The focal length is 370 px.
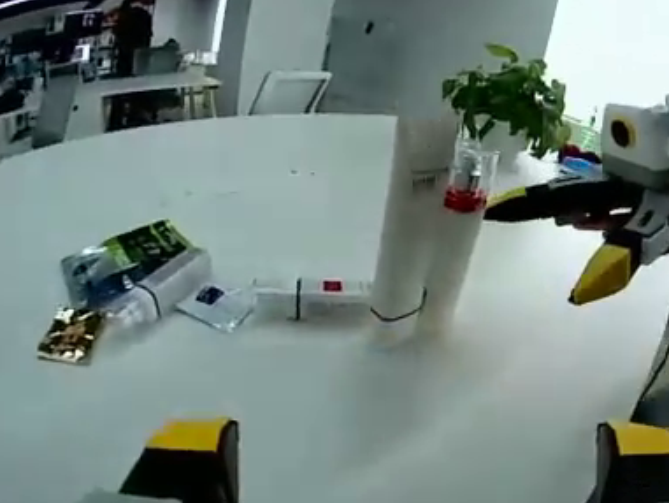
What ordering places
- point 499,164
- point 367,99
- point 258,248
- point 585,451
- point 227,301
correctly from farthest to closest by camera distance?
point 367,99 → point 499,164 → point 258,248 → point 227,301 → point 585,451

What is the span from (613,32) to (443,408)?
8.538 feet

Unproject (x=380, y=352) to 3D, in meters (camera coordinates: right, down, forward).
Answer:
(0.036, 0.083, 0.296)

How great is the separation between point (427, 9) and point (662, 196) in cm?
319.7

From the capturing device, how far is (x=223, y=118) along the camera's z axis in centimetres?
106.1

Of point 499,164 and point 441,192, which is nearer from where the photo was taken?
point 441,192

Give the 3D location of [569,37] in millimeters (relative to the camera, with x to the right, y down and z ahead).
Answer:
(1484, -1485, 1819)

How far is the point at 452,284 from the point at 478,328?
68 millimetres

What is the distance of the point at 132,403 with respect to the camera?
0.225m

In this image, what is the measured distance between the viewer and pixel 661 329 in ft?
1.079

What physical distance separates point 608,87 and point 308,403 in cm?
255.1

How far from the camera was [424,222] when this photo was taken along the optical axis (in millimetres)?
249

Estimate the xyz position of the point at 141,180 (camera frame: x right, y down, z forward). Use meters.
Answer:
(-0.346, -0.122, 0.582)

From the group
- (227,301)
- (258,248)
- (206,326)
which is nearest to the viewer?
(206,326)

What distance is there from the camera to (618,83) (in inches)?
64.97

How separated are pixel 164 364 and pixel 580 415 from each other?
0.337 m

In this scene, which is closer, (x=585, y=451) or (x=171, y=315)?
(x=585, y=451)

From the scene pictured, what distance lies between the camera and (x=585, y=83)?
6.035ft

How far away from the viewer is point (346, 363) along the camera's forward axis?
0.283 m

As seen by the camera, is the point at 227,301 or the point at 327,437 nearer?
the point at 327,437

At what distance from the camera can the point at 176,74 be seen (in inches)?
108.70

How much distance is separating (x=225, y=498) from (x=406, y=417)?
19.0 centimetres

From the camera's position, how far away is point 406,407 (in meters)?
0.248
